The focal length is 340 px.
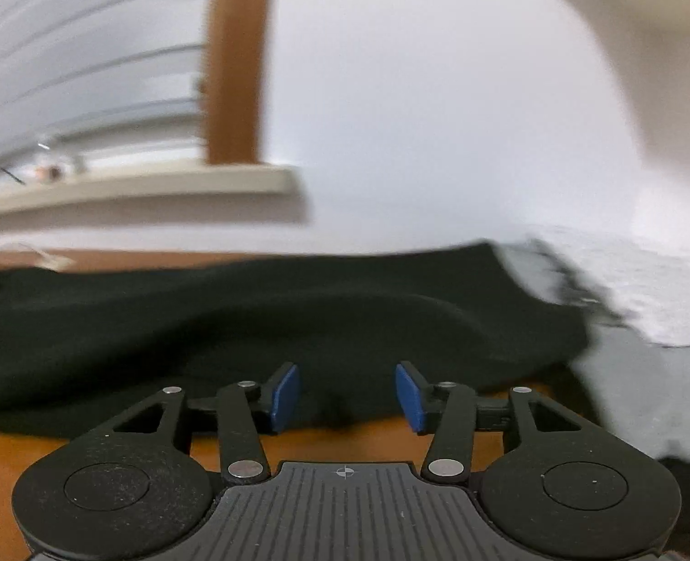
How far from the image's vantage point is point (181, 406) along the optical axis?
0.248 feet

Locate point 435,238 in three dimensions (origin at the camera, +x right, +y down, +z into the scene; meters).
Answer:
(0.115, -0.053, 0.422)

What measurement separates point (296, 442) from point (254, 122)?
1.070 ft

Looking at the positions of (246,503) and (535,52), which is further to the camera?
(535,52)

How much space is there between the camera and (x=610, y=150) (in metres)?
0.369

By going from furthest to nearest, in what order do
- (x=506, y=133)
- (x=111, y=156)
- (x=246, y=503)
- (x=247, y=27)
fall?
(x=111, y=156) → (x=506, y=133) → (x=247, y=27) → (x=246, y=503)

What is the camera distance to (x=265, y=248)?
42.1 centimetres

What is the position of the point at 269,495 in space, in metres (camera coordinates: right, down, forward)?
(-0.013, 0.036, 0.048)

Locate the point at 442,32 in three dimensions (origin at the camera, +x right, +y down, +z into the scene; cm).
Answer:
(11.6, -30.0, 32.0)

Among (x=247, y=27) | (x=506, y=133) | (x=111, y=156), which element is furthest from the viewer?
(x=111, y=156)

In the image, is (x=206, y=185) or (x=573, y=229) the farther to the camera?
(x=573, y=229)

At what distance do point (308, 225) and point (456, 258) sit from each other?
17.9 cm

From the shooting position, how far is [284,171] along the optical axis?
35.0cm

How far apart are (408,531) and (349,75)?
1.330 feet

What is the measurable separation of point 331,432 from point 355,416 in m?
0.017

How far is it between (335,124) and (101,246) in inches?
14.66

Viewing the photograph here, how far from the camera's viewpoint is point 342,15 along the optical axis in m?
0.310

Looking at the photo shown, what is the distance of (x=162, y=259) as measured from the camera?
1.310ft

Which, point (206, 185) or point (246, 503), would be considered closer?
point (246, 503)

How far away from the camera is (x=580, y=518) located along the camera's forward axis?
35mm

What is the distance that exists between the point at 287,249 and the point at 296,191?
0.074 meters

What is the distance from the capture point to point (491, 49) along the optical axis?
0.325m

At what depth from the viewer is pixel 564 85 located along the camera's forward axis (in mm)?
337
